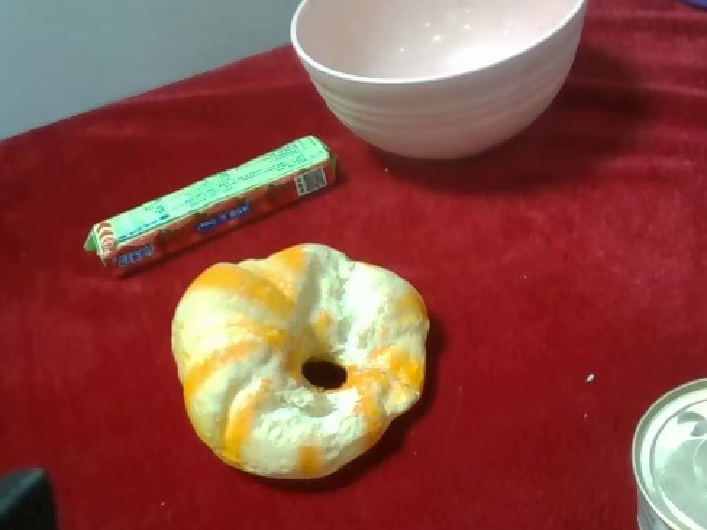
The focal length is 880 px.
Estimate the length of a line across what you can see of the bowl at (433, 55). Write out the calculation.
Real size: about 13.0 cm
Opposite edges: (300, 58), (572, 58)
Apparent size = 572 - 300 = 272 px
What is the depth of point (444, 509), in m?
0.320
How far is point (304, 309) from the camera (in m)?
0.354
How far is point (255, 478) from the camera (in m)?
0.345
